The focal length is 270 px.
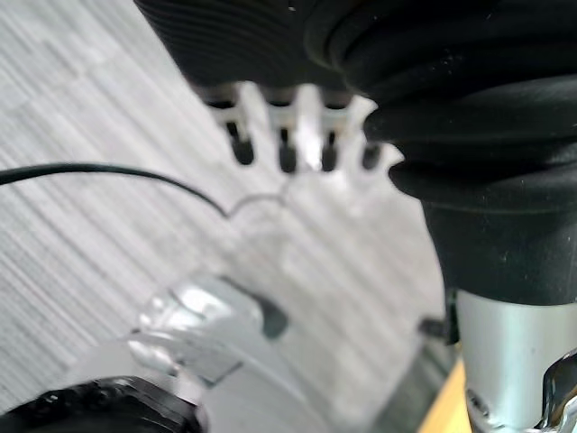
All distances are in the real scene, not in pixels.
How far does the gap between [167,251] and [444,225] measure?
0.567 m

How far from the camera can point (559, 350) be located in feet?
0.193

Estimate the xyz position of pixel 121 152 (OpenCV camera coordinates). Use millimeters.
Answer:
(-358, -145, 548)

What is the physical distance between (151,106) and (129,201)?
0.218 meters

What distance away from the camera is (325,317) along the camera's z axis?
63.2 cm

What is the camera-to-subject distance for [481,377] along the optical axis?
0.069m

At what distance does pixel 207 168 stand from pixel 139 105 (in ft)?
0.636

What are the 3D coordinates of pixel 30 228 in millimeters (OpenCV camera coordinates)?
(-474, 7, 477)

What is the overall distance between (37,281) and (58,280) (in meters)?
0.030

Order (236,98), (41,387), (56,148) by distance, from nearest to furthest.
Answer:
(236,98), (41,387), (56,148)

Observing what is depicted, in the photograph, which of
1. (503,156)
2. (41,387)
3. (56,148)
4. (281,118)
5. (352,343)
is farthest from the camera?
(352,343)

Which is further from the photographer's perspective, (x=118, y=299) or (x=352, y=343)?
(x=352, y=343)

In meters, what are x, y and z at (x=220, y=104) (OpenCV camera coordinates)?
(-0.032, -0.050, 0.113)

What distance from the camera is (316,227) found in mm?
670

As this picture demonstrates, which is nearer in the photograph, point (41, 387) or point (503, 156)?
point (503, 156)

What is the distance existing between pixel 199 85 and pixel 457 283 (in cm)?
9.7

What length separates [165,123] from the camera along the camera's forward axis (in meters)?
0.591

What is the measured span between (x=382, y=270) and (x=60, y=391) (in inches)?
26.35

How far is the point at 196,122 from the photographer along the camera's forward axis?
0.615m

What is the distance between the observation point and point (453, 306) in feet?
0.237

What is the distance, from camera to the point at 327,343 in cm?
62.1

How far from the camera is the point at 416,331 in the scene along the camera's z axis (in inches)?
27.63

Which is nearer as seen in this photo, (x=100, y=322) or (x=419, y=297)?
(x=100, y=322)
